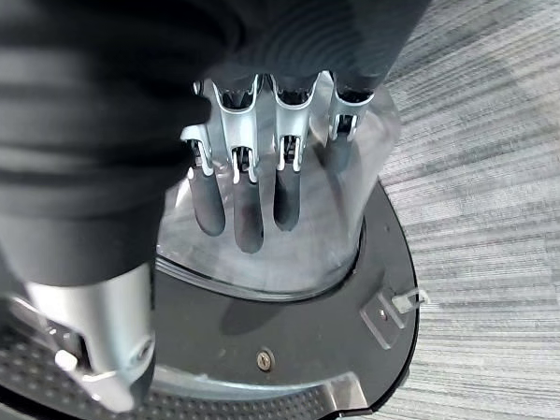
range delta point (516, 156) minus point (237, 391)	34.1 cm
point (416, 154) distance from viewpoint	57.8 cm
point (497, 114) depth (from camera)	50.3 cm
depth of point (331, 265)	23.7 cm
